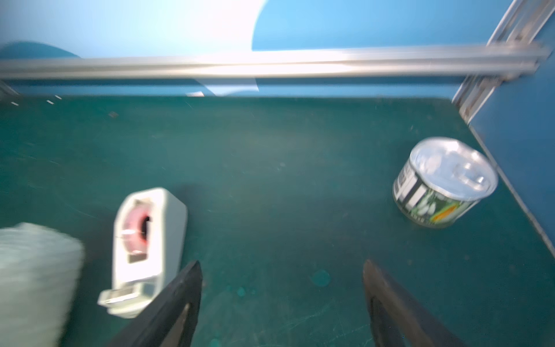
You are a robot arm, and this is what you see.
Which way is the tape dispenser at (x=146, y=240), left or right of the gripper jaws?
Left, judging by the image.
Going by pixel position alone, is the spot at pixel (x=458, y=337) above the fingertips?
No.
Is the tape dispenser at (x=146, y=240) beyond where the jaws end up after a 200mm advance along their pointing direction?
no
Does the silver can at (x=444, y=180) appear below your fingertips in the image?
No.
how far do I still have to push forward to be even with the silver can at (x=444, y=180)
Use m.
About 0.116m along the axis.
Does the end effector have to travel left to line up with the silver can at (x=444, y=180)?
no
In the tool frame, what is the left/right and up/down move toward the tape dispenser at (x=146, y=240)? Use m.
The gripper should go 0.146m left and 0.076m down.
